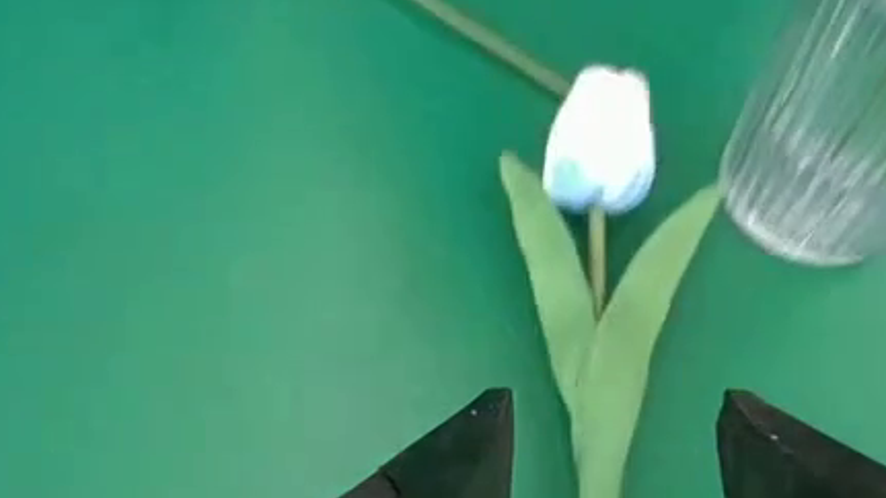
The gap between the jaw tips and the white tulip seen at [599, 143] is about 11.1 centimeters.
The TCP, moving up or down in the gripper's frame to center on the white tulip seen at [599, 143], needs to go 3.2 centimeters up.
